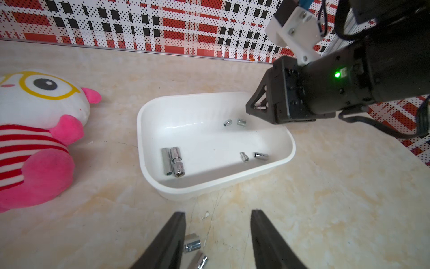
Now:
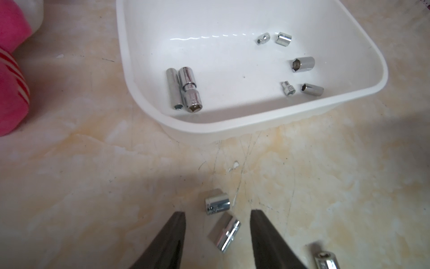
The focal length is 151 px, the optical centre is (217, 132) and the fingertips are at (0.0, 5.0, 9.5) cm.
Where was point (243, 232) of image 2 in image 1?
[210, 266]
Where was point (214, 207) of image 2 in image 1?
[189, 247]
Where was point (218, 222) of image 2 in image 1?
[193, 260]
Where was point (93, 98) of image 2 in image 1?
[110, 170]
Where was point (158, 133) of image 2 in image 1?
[153, 193]
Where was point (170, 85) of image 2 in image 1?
[164, 159]
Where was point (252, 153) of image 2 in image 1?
[219, 205]
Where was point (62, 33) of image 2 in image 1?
[94, 127]
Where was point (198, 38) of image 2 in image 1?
[184, 125]
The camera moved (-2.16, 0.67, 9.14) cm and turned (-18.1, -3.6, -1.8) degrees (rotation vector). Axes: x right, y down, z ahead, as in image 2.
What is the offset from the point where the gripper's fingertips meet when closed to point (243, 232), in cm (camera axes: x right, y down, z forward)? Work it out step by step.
In image 1: (210, 266)
Lens distortion: small, but non-square pixels can throw off triangulation
Estimated depth ≈ 13.6 cm
Right of the camera ≈ 2.4 cm
Down from the camera ≈ 8.4 cm
Offset = (right, down, depth) − fingertips = (2.4, 8.4, 13.6) − (0.0, 5.0, 9.5) = (2.4, 3.4, 4.1) cm
Would closing now pinch that exact spot? no
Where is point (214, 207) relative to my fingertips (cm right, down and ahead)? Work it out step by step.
In image 1: (189, 247)
Lens distortion: small, but non-square pixels can throw off triangulation
Estimated depth ≈ 12.9 cm
Right of the camera ≈ -0.2 cm
Down from the camera ≈ 6.0 cm
Offset = (right, down, depth) − fingertips = (-0.2, 6.0, 12.9) − (0.0, 5.0, 9.5) = (-0.2, 1.0, 3.4) cm
Would closing now pinch that exact spot? no
